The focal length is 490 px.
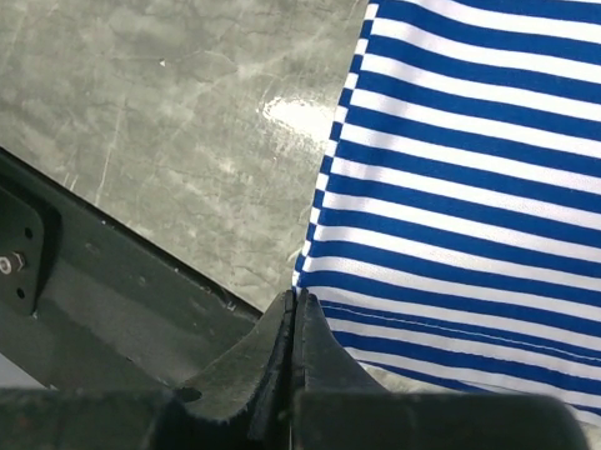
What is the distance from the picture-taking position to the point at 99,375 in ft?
0.903

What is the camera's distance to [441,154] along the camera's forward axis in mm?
162

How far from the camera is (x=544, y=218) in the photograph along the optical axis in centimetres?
15.4

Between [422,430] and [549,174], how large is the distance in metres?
0.142

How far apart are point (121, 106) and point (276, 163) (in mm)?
82

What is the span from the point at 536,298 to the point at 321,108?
10.1 cm

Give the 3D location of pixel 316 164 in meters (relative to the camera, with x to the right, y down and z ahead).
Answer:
(0.006, -0.023, 0.191)

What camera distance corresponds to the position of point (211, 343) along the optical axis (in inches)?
9.20

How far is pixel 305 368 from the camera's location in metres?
0.087

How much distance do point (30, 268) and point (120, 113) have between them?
10.6cm

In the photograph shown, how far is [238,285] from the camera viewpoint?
0.221 meters

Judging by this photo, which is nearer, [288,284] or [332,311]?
[332,311]

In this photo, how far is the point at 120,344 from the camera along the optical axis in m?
0.261

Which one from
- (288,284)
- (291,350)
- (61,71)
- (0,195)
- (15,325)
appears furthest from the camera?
(15,325)

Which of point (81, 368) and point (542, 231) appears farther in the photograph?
point (81, 368)

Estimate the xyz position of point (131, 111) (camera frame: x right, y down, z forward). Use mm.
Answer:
(-75, -51, 224)

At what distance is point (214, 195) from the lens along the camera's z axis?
0.707 feet
